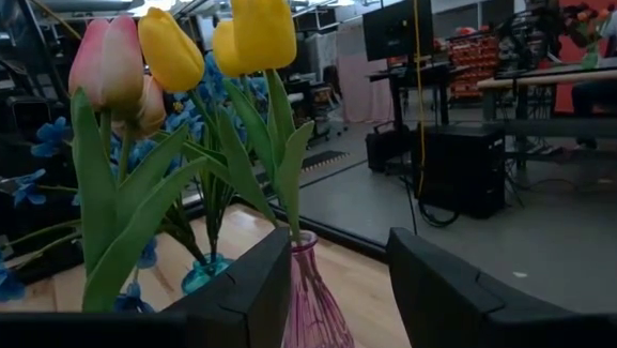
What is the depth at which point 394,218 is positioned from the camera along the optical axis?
237.7 cm

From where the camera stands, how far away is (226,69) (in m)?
0.22

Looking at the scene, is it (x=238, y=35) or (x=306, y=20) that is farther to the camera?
(x=306, y=20)

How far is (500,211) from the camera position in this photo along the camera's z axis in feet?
7.30

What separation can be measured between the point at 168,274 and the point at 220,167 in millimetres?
384

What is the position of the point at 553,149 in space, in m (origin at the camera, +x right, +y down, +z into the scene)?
(1.862, -0.187, 2.620)

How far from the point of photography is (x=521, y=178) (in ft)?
8.75

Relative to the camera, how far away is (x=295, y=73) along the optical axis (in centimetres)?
488.4

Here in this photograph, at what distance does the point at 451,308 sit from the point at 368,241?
47.5cm

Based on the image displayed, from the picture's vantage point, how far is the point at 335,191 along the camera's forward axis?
3.08 meters

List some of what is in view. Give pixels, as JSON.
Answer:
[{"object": "clear pink vase", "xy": [312, 307]}]

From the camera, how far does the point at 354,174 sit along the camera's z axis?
3.41 m

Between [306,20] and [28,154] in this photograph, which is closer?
[28,154]

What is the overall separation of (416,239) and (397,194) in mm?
2768

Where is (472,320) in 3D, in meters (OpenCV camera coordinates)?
(0.029, 0.026, 0.061)

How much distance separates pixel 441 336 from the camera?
72mm

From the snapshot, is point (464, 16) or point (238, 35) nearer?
point (238, 35)

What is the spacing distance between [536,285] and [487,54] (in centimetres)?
251.9
